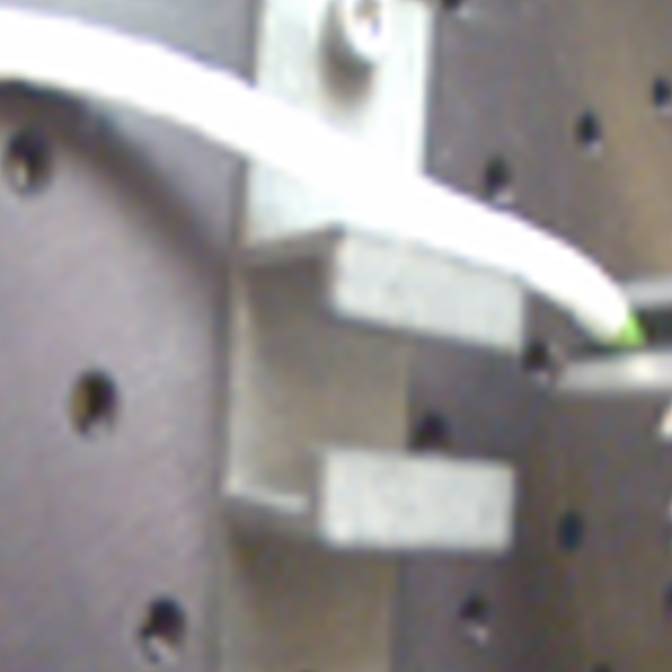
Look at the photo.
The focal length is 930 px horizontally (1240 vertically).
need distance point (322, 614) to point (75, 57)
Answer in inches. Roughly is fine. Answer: 3in
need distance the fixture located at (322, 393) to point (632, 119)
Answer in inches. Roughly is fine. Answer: 3in
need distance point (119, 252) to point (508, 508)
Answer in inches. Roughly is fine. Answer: 2in
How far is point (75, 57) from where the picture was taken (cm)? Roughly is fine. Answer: 11cm
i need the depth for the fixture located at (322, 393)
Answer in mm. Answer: 130mm
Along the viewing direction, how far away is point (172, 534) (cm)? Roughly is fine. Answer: 12cm
